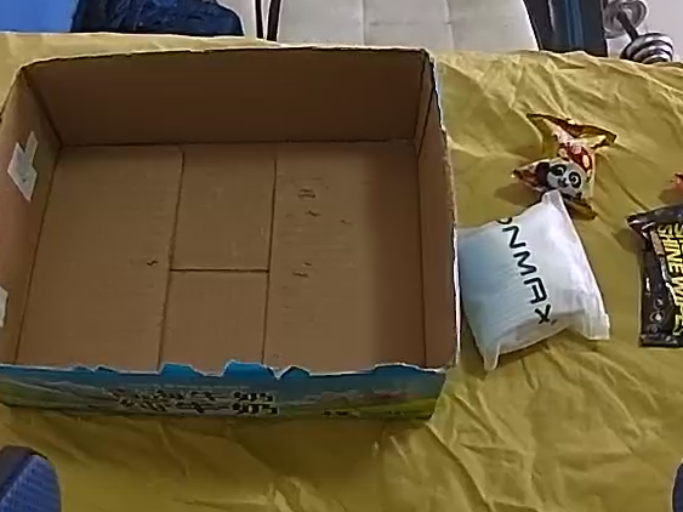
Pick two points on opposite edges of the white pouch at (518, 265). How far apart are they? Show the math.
Real size ≈ 9.5 cm
Endpoints: (503, 220), (543, 340)
Size in pixels = √((543 - 503)² + (340 - 220)²) = 126 px
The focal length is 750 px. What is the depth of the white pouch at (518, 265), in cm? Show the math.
Distance = focal length × real size / size in pixels = 750 × 9.5 / 126 = 56.5 cm
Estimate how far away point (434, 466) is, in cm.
51.5
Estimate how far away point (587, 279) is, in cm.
56.0
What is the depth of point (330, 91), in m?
0.60
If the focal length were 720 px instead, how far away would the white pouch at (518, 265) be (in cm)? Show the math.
Distance = focal length × real size / size in pixels = 720 × 9.5 / 126 = 54.3 cm
